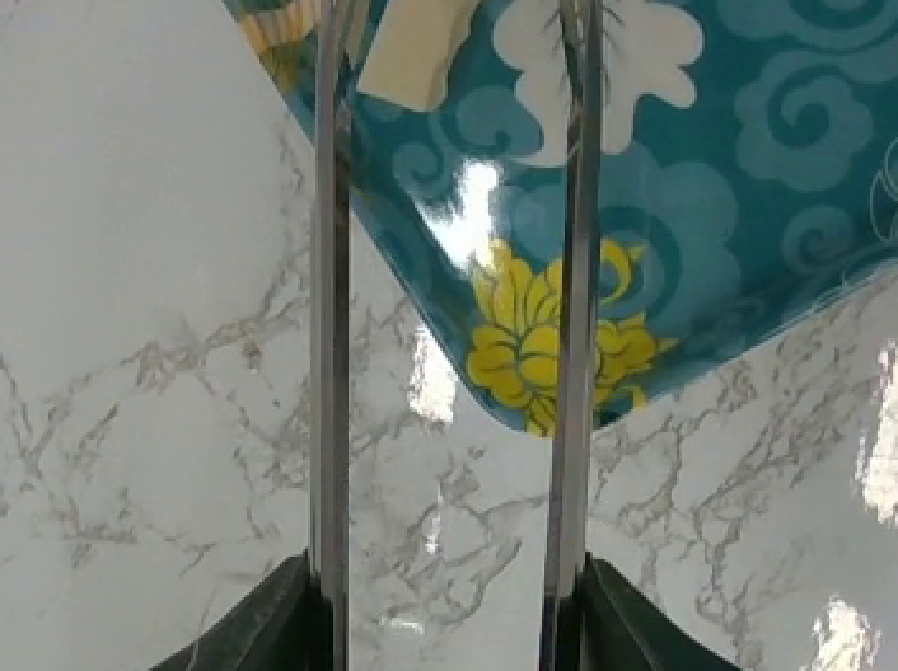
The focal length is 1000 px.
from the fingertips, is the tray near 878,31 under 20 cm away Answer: yes
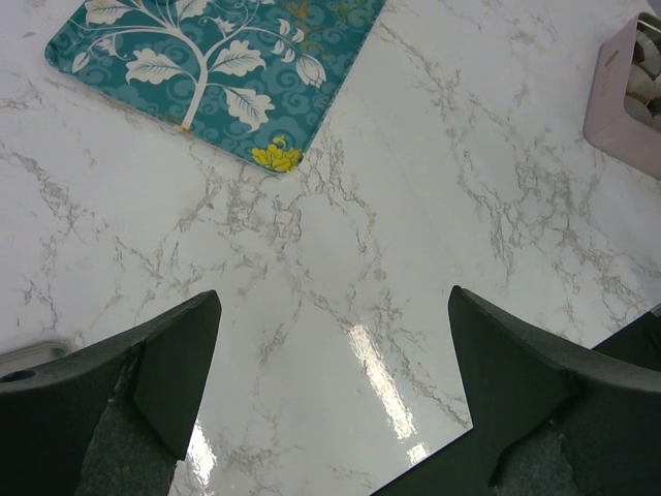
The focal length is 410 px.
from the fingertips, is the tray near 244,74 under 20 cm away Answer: no
